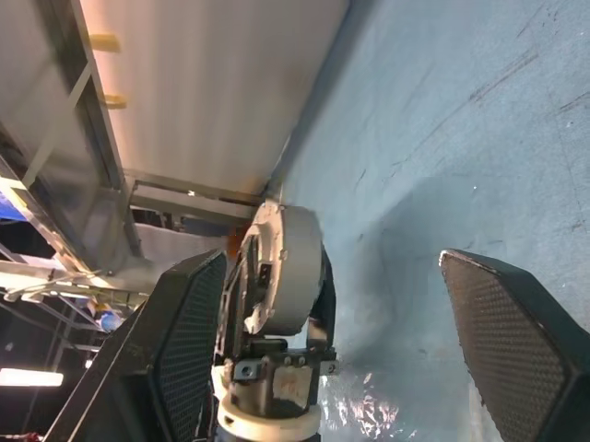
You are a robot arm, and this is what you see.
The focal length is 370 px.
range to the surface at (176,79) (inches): 29.8
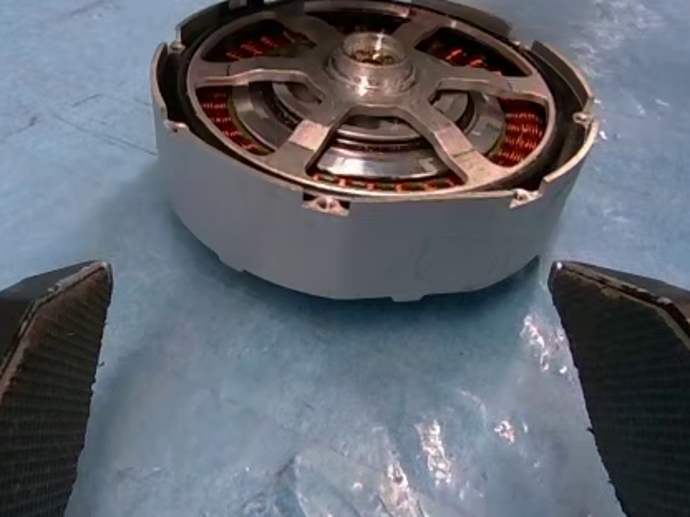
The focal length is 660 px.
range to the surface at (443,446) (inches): 4.5
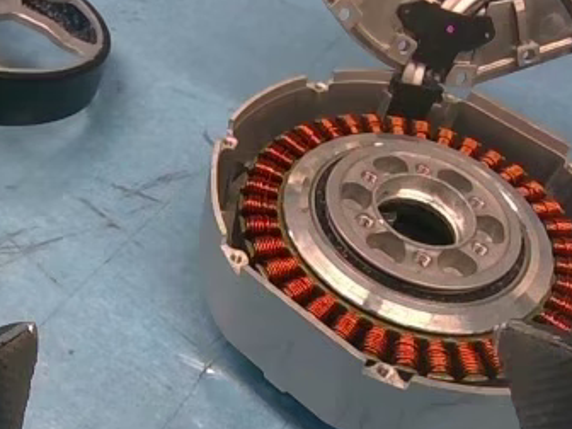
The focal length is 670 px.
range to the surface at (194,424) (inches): 5.8
